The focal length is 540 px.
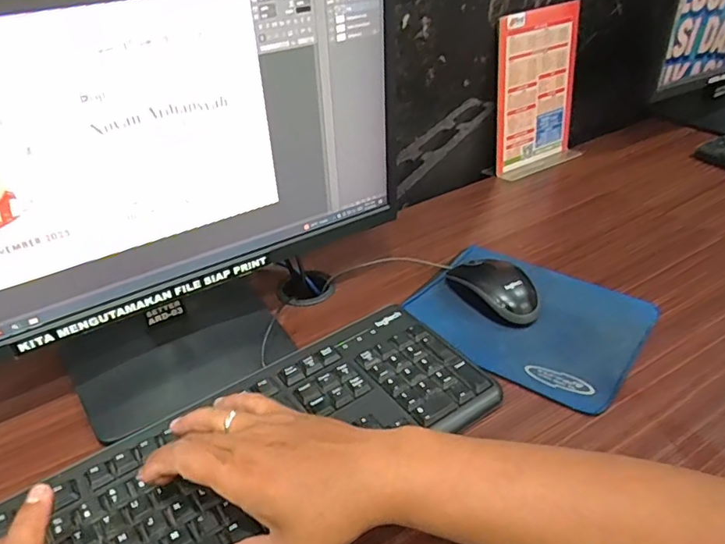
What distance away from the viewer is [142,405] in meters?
0.458

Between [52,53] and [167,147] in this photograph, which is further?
[167,147]

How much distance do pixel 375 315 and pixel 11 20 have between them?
355mm

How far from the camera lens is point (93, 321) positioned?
0.442 metres

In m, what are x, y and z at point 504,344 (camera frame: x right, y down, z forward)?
(0.133, 0.069, 0.510)

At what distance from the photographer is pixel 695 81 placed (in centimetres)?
86.9

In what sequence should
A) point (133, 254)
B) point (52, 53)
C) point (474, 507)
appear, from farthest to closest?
1. point (133, 254)
2. point (52, 53)
3. point (474, 507)

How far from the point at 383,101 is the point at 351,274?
194 mm

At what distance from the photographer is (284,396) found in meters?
0.447

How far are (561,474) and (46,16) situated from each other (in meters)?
0.414

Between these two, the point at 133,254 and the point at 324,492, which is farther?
the point at 133,254

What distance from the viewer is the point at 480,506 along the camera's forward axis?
302 millimetres

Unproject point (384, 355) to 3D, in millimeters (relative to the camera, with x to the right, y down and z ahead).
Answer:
(19, 75, 481)

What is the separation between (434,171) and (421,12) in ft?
0.840

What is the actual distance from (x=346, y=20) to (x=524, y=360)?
330 mm

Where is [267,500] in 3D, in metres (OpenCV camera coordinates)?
(-0.057, 0.136, 0.314)

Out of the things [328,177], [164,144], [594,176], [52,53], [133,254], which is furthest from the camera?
[594,176]

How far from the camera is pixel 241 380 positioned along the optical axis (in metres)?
0.471

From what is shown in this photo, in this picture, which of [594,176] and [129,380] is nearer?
[129,380]

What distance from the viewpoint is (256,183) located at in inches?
18.57

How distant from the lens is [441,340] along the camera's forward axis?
0.499 metres

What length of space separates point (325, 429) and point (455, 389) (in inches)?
5.61

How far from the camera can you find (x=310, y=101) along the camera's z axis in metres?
0.468
